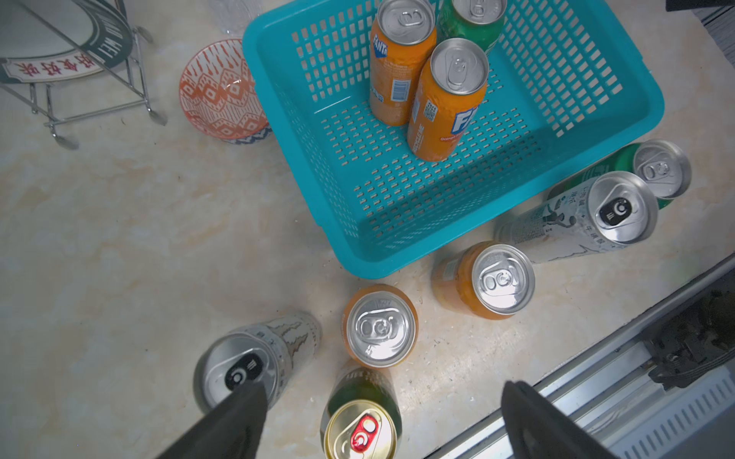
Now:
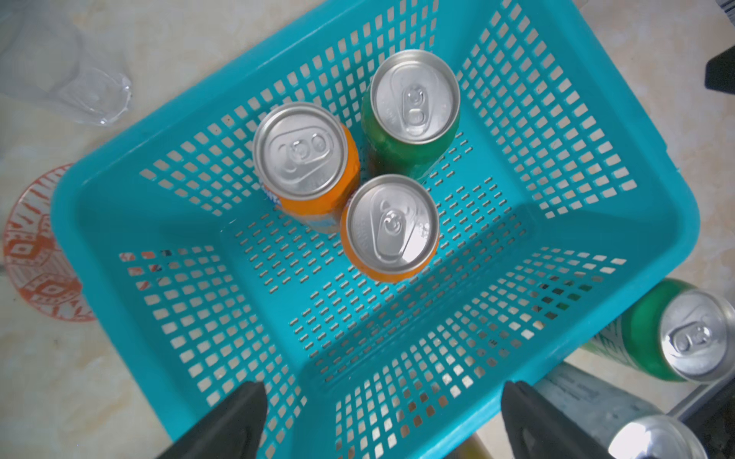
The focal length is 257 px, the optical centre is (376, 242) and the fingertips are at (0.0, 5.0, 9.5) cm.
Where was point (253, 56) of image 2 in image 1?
out of view
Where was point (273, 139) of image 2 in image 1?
[390, 9]
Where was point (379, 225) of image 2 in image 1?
[451, 65]
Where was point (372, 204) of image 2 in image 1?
[448, 52]
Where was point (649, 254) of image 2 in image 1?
[627, 127]
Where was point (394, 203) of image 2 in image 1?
[461, 55]
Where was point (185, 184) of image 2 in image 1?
[309, 58]
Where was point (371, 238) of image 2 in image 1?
[445, 71]
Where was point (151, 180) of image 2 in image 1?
[294, 44]
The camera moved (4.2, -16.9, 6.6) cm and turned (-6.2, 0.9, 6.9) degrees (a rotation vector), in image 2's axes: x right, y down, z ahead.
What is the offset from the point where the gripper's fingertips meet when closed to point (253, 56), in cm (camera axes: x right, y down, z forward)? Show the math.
Same point in image 1: out of view, so can't triangulate
Depth by eye: about 16.5 cm
Right of the camera: about -7.9 cm
Down from the camera: about -11.2 cm
From the fingertips = (right, down, depth) - fingertips = (-7.9, -11.2, 16.5) - (0.0, 5.0, 9.5) = (-7.9, -16.2, 7.0) cm
Between the fingers? no
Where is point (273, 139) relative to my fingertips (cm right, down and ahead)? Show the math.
Same point in image 1: (390, 9)
Lens distortion: small, but non-square pixels can throw off triangulation
Depth by eye: about 14.7 cm
Right of the camera: about -5.9 cm
Down from the camera: about -5.5 cm
From the fingertips = (right, down, depth) - fingertips = (-5.9, -5.5, 14.7) - (0.0, 5.0, 9.5) = (-5.9, -10.5, 5.2) cm
Between the fingers? no
